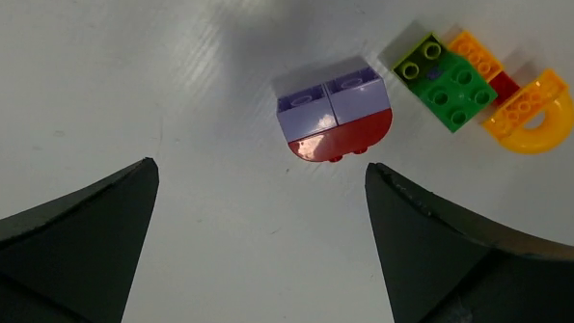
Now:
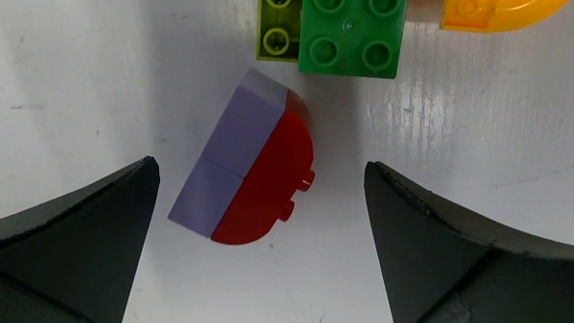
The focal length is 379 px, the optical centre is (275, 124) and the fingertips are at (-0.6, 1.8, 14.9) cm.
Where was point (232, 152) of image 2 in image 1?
[345, 107]
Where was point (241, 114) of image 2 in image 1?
[369, 92]
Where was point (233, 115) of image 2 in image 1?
[365, 90]
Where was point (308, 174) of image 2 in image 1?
[365, 148]
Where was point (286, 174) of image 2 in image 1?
[357, 139]
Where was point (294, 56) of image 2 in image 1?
[409, 84]
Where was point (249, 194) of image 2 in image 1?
[330, 135]
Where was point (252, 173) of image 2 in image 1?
[344, 125]
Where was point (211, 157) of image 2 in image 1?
[333, 102]
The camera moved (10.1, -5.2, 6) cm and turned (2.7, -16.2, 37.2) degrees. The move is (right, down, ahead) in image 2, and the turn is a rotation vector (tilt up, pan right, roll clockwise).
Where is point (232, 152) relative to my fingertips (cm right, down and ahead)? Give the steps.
Match in image 1: (345, 107)
Lens distortion: small
Corrected for the turn = (345, 107) rotated by (-2.7, 16.2, -37.2) degrees = (435, 45)
Parallax in x = 435 − 232 = 203 px
Pixels from centre = 435 − 275 = 160 px
Depth = (focal length × move right − pixels from centre × move ahead) ÷ parallax = (379 × 10.1 − 160 × 6) ÷ 203 = (3827.9 − 960) ÷ 203 = 2867.9 ÷ 203 = 14.1 cm
Right of the camera = (x − centre x) × depth ÷ focal length = (232 − 275) × 14.1 ÷ 379 = -1.6 cm
Down from the camera = (y − centre y) × depth ÷ focal length = (152 − 124) × 14.1 ÷ 379 = 1.0 cm
From the fingertips = (right, down, depth) − fingertips = (-1.6, 1.0, 14.1) − (-0.6, 1.8, 14.9) = (-1.0, -0.8, -0.8) cm
Would the fingertips close on that exact spot? maybe
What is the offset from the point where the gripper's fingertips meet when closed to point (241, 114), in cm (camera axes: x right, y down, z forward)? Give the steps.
Match in image 1: (369, 92)
Lens distortion: small
Corrected for the turn = (369, 92) rotated by (-2.7, 16.2, -37.2) degrees = (447, 15)
Parallax in x = 447 − 241 = 206 px
Pixels from centre = 447 − 275 = 172 px
Depth = (focal length × move right − pixels from centre × move ahead) ÷ parallax = (379 × 10.1 − 172 × 6) ÷ 206 = (3827.9 − 1032) ÷ 206 = 2795.9 ÷ 206 = 13.6 cm
Right of the camera = (x − centre x) × depth ÷ focal length = (241 − 275) × 13.6 ÷ 379 = -1.2 cm
Down from the camera = (y − centre y) × depth ÷ focal length = (114 − 124) × 13.6 ÷ 379 = -0.4 cm
From the fingertips = (right, down, depth) − fingertips = (-1.2, -0.4, 13.6) − (-0.6, 1.8, 14.9) = (-0.6, -2.2, -1.3) cm
Would the fingertips close on that exact spot? no
